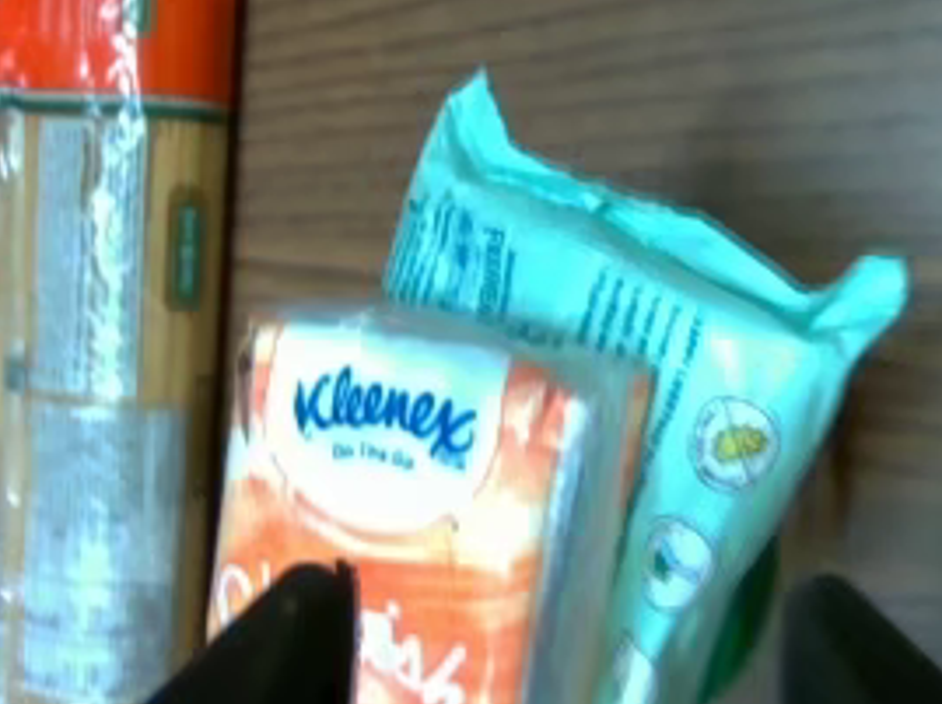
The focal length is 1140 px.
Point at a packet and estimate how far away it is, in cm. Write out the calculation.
Location: (425, 443)
Opposite edges: (218, 547), (600, 618)
Size in pixels = √((600 - 218)² + (618 - 547)²) = 389 px
True size ≈ 5.4 cm
Depth = focal length · true size / size in pixels = 1140 · 5.4 / 389 = 15.8 cm
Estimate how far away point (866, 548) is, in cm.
25.1
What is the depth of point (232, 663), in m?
0.07
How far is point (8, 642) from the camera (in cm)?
31.6
